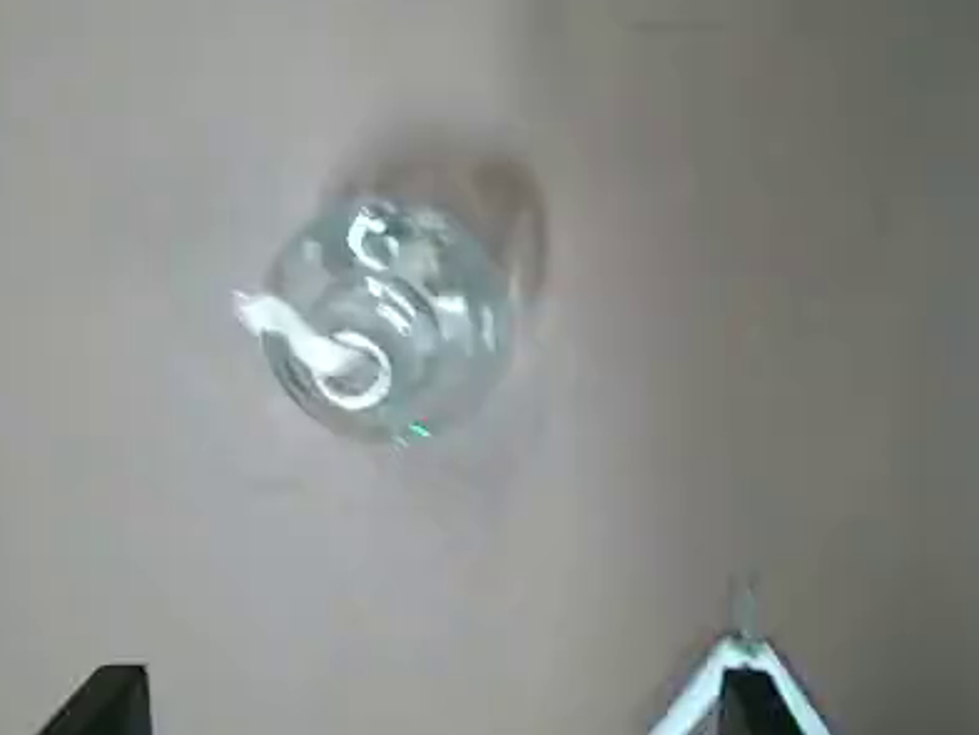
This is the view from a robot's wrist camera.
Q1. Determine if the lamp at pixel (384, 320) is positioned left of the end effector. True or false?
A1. True

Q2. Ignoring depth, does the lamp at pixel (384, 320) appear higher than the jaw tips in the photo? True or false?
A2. True.

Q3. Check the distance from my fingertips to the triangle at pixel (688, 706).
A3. 25.5 cm away.

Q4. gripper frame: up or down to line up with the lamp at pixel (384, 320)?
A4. For pointing at the lamp at pixel (384, 320), the required vertical shift in gripper coordinates is up.

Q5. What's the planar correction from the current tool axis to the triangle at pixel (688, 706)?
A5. Move the gripper 8.2 cm right and 11.1 cm down.

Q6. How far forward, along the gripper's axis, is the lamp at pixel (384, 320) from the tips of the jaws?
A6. Around 13.1 cm to go.

